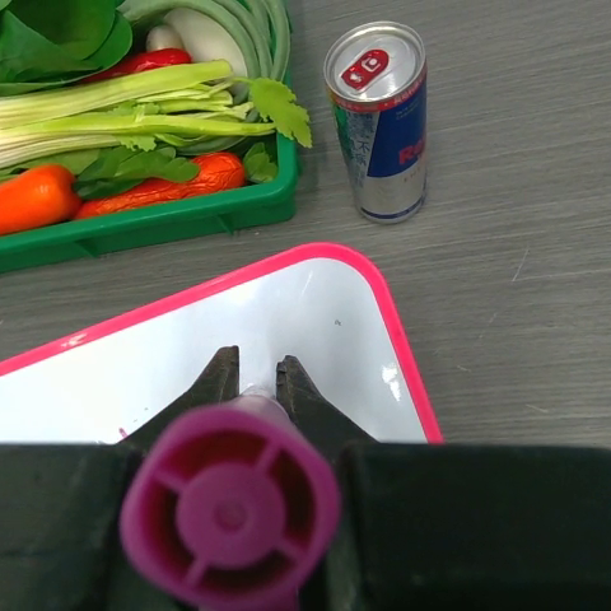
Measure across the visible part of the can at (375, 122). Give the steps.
Real size: about 4.9 cm
Edges: (336, 122), (425, 122)
Size in pixels = 425 - 336 = 89 px
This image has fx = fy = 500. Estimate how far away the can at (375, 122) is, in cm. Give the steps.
Depth = focal length * real size / size in pixels = 500 * 4.9 / 89 = 27.5 cm
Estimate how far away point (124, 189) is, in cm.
37.3
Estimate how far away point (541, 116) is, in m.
0.359
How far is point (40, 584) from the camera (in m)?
0.029
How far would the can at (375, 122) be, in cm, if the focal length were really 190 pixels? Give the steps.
Depth = focal length * real size / size in pixels = 190 * 4.9 / 89 = 10.5 cm
